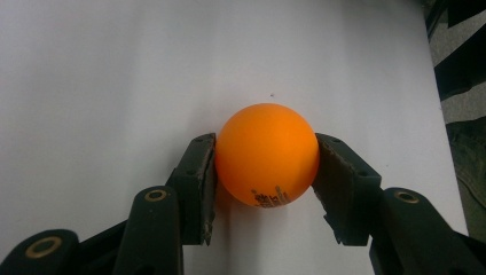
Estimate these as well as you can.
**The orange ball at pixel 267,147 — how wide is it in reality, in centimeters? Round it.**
I'd estimate 3 centimeters.

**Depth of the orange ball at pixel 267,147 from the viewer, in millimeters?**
71 millimeters from the camera.

